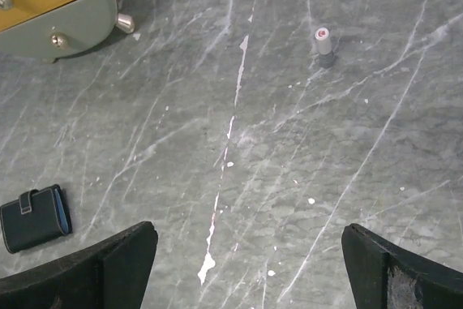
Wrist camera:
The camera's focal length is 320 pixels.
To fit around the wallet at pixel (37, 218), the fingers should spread 0.077 m.
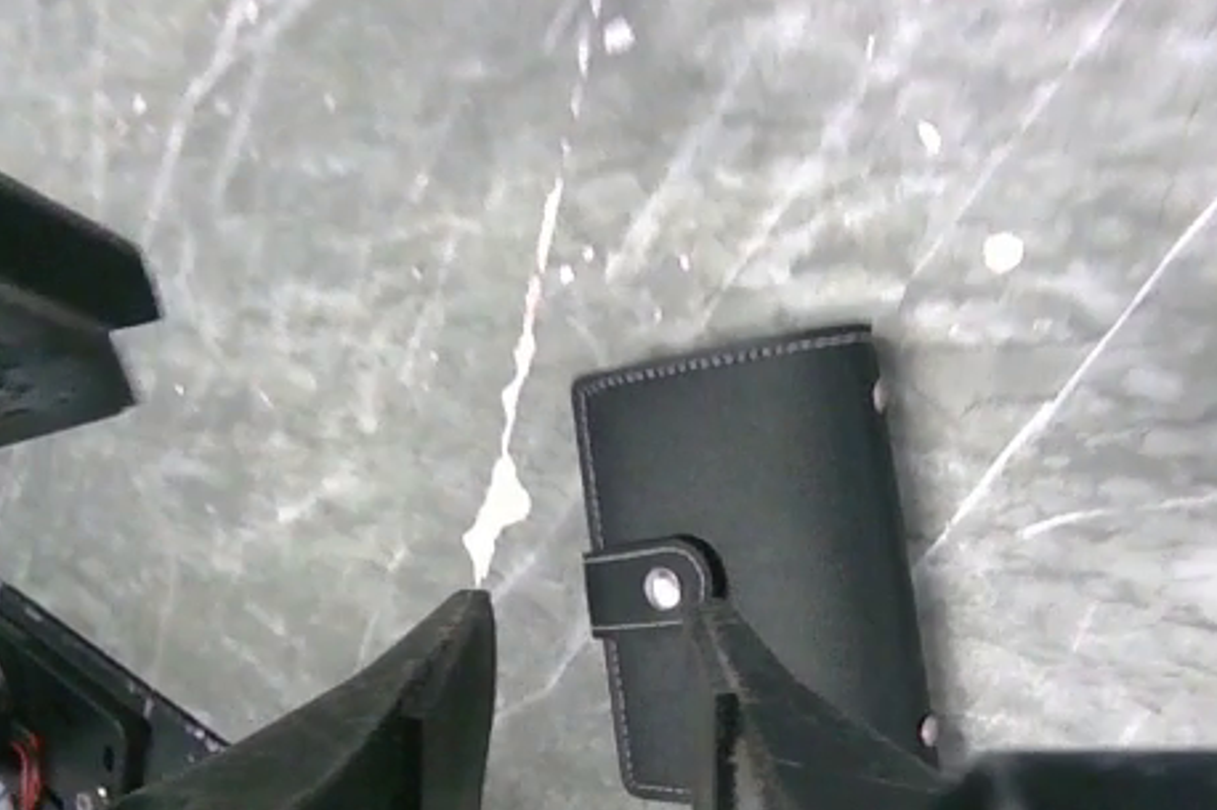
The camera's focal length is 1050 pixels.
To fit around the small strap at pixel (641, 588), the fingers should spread 0.020 m.
